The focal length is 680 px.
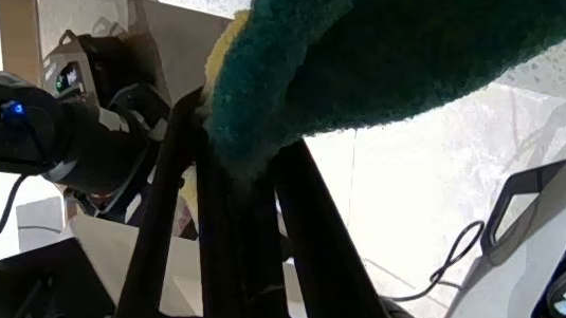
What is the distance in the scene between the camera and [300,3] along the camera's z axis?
10.5cm

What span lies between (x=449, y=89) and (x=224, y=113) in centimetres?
3.9

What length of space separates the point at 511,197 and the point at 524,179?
1.41 inches

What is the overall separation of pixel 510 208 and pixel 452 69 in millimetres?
1043

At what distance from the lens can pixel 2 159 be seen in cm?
56.4

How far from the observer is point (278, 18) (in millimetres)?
105

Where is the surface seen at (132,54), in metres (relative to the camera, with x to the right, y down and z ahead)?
(-0.556, -0.388, 2.452)

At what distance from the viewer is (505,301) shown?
1.115 meters

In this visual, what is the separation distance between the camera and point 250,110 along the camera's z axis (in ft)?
0.346

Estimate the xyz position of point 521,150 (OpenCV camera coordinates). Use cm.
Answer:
(42.5, -1.7, 133.6)

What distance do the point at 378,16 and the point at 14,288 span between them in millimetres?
254

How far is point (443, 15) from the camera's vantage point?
0.382 ft

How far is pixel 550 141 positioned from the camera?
1290mm

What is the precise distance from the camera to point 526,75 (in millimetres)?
343

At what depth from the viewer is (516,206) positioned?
1.101 m

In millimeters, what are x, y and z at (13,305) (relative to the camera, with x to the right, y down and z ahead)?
(-128, 70, 310)
